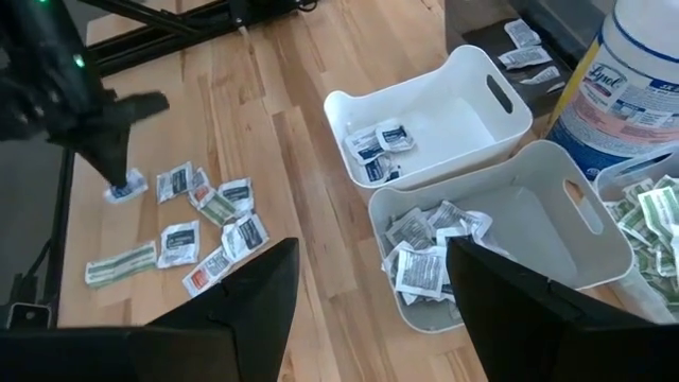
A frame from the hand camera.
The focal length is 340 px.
Q: What distance is the thin white packet near 180,237 from the robot's fingertips? A rough figure will do.
A: 392 mm.
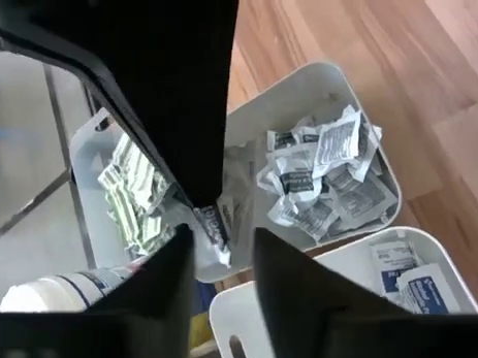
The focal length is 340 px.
Q: What distance is the white sachet near 428,297 from the robot's fingertips? A rough figure will do.
A: 239 mm.
